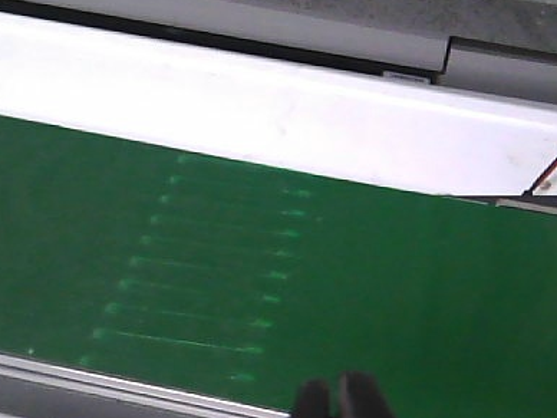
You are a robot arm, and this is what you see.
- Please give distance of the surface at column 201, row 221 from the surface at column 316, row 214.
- My estimate is 6.2 centimeters.
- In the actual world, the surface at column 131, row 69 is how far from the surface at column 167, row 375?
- 31.8 centimeters or so.
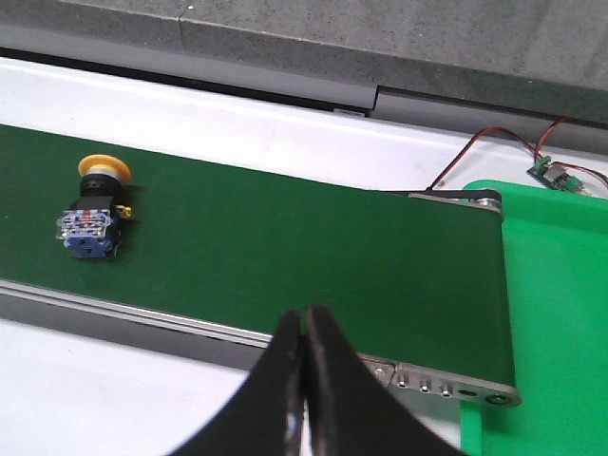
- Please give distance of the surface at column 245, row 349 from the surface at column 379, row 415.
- My estimate is 27.0 centimeters.
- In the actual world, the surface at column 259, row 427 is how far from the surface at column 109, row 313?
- 29.0 centimeters or so.
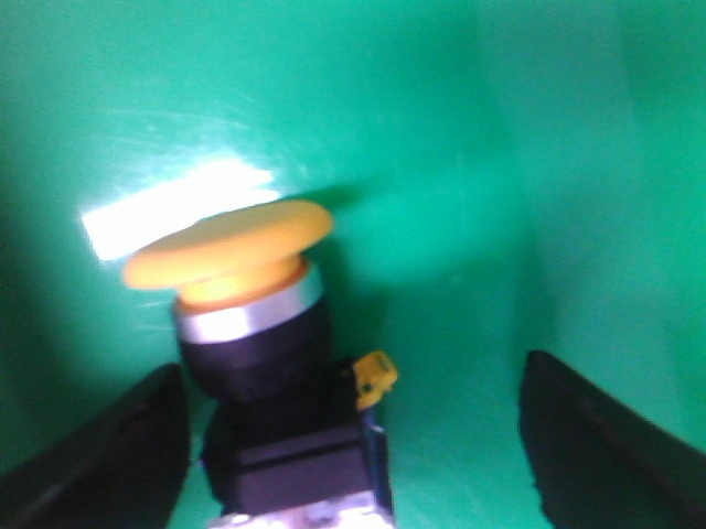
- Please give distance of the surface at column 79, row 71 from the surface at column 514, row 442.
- My estimate is 13.0 centimeters.
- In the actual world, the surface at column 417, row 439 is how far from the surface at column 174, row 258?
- 7.6 centimeters or so.
